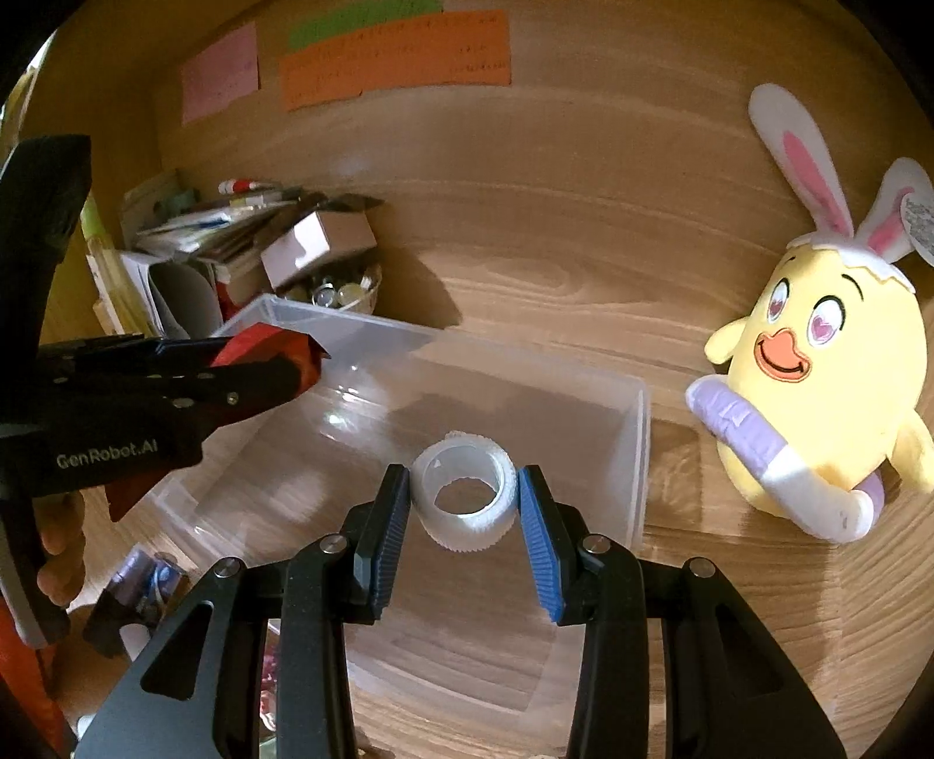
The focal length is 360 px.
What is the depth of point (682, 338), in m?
0.261
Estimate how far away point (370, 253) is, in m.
0.302
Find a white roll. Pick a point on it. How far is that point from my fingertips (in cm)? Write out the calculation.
Where the fingertips would meet: pixel (463, 487), depth ≈ 12.9 cm
White roll: pixel (462, 457), depth ≈ 12.9 cm
Ahead = object depth - fingertip depth = 12.9 - 12.9 = 0.0 cm
Right of the fingertips ≈ 0.0 cm
Down from the fingertips ≈ -1.1 cm
Straight-line distance = √(ahead² + right² + down²) = √(0.0² + 0.0² + (-1.1)²) = 1.1 cm
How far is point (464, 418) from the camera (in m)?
0.226
